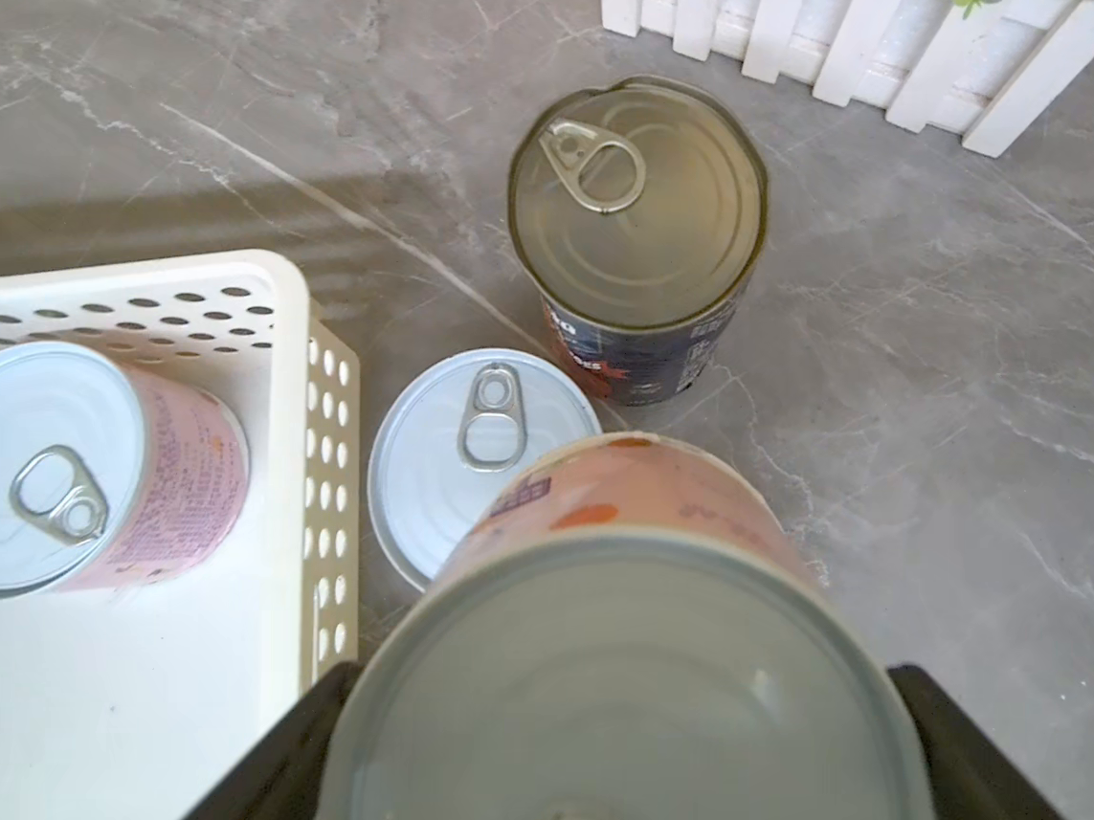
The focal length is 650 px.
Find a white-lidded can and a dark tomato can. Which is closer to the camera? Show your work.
White-lidded can: at (70, 473), depth: about 20.5 cm
Dark tomato can: at (637, 177), depth: about 18.0 cm
Comparison: 18.0 < 20.5
Answer: dark tomato can
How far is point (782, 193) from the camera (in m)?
0.300
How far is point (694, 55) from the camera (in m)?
0.317
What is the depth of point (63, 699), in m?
0.240
